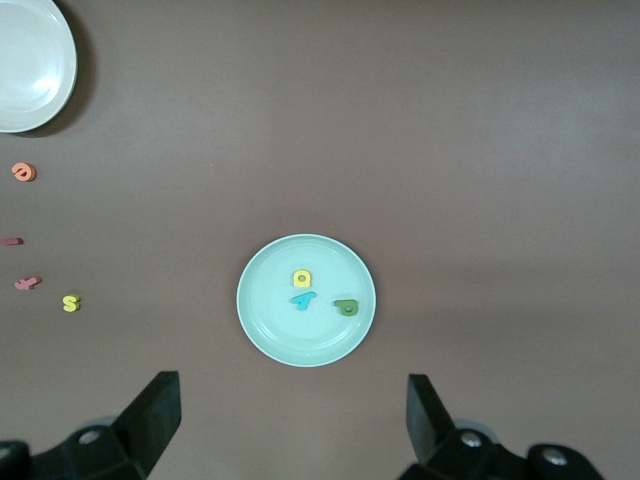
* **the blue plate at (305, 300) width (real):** 8 inches
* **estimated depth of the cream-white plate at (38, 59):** 20 inches
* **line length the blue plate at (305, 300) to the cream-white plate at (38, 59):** 19 inches
